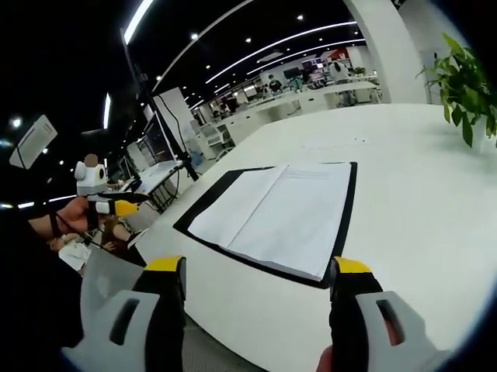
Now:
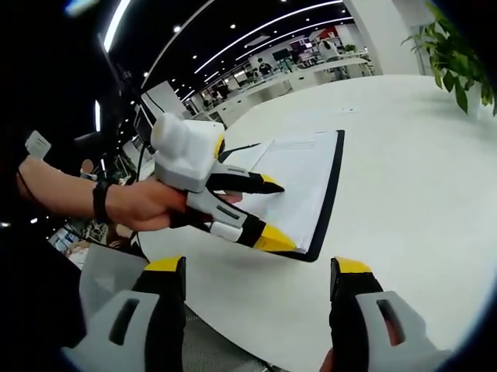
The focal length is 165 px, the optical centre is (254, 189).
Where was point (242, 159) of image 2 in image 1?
[256, 182]
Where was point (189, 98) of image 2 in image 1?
[198, 107]
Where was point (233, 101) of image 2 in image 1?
[241, 116]
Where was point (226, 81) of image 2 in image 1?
[235, 95]
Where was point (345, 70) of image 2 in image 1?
[354, 94]
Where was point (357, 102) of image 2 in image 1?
[368, 133]
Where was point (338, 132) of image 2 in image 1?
[352, 164]
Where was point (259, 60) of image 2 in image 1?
[270, 76]
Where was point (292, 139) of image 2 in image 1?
[306, 166]
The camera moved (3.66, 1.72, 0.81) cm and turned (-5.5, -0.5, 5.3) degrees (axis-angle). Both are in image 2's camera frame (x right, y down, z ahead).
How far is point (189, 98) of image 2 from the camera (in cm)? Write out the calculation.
Same point in image 1: (198, 107)
Lens distortion: too large to triangulate
Depth by eye: about 478.2 cm
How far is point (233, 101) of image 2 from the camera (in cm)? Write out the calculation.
Same point in image 1: (241, 116)
Lens distortion: too large to triangulate
Depth by eye: about 266.6 cm
